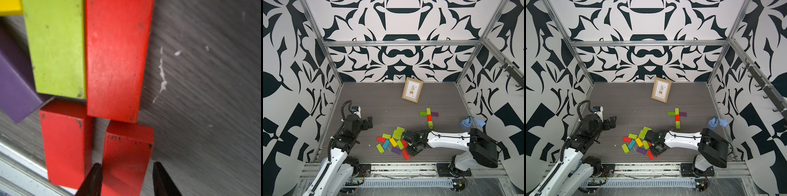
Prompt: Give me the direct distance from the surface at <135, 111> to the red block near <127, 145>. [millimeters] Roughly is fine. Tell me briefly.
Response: Just about 23 mm.

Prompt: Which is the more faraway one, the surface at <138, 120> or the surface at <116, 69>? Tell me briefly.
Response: The surface at <138, 120>.

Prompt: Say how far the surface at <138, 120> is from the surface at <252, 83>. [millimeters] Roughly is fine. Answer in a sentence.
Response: I get 66 mm.

